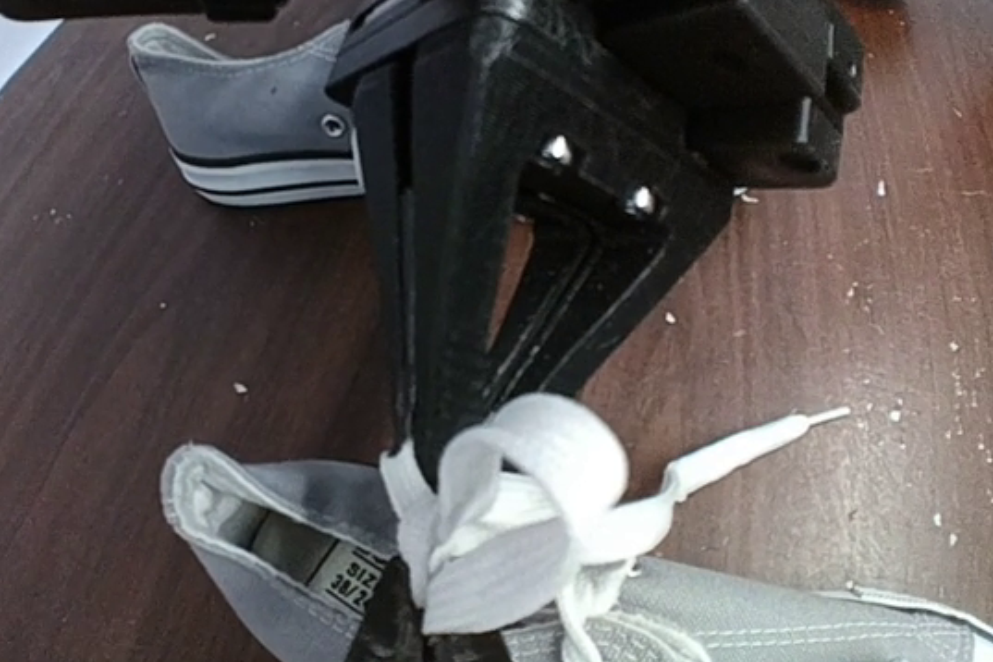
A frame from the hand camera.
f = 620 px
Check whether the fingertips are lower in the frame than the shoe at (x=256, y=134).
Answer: Yes.
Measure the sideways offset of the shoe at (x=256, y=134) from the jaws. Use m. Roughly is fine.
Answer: 0.06 meters to the left, more or less.
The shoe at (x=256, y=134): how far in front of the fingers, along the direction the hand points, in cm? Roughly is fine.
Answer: Around 16 centimeters forward.
